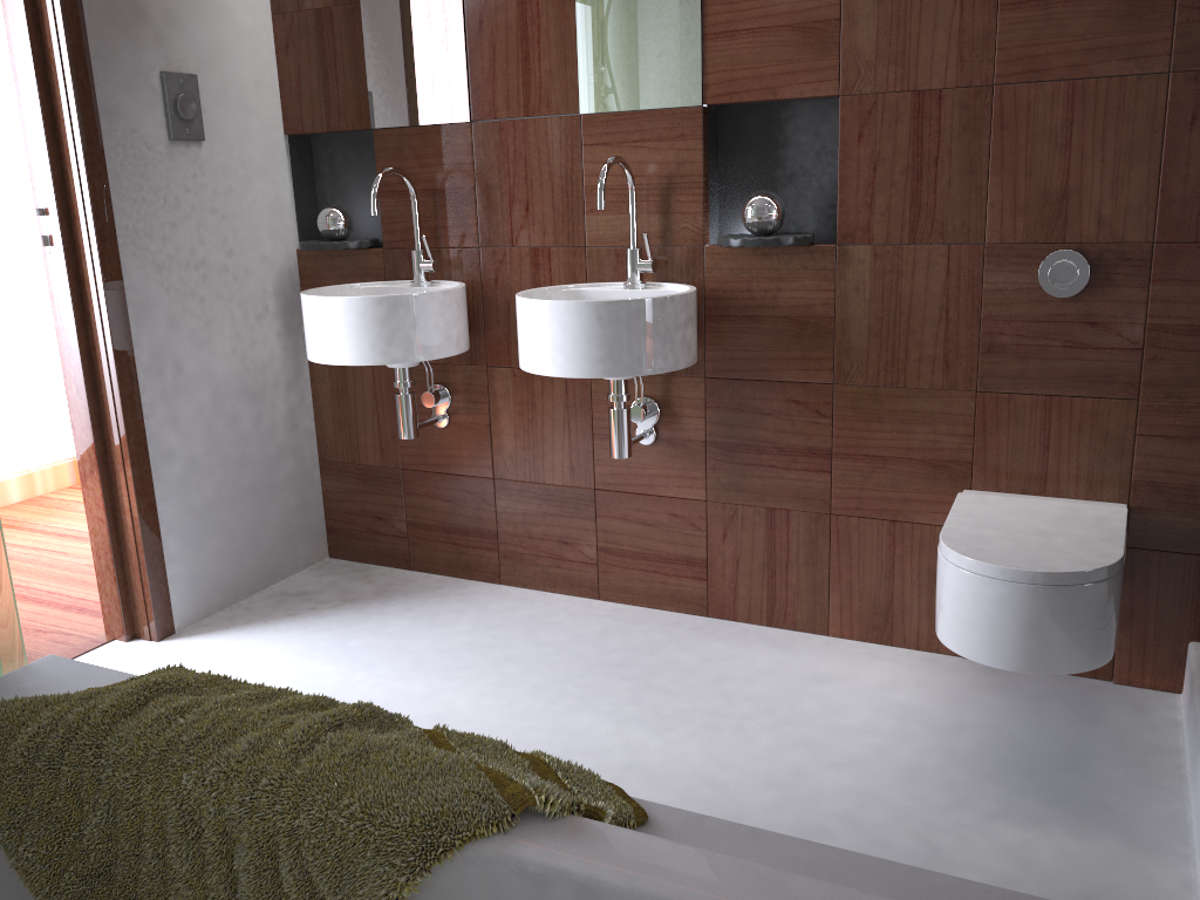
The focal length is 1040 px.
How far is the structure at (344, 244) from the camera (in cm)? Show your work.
Edge pixels: (298, 246), (382, 243)
Physical size: about 23.7 cm
Size in the image = sqrt((382 - 298)^2 + (246 - 243)^2) = 84 px
Distance = focal length * physical size / size in the image = 1040 * 23.7 / 84 = 293.4 cm
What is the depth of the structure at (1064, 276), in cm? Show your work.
Edge pixels: (1038, 273), (1090, 273)
Physical size: about 10.6 cm
Size in the image = 1090 - 1038 = 52 px
Distance = focal length * physical size / size in the image = 1040 * 10.6 / 52 = 212.0 cm
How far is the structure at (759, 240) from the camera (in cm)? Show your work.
Edge pixels: (717, 240), (814, 239)
Physical size: about 22.4 cm
Size in the image = sqrt((814 - 717)^2 + (240 - 239)^2) = 97 px
Distance = focal length * physical size / size in the image = 1040 * 22.4 / 97 = 240.2 cm
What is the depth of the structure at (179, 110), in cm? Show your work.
Edge pixels: (177, 72), (186, 141)
Physical size: about 17.5 cm
Size in the image = sqrt((186 - 177)^2 + (141 - 72)^2) = 70 px
Distance = focal length * physical size / size in the image = 1040 * 17.5 / 70 = 260.0 cm
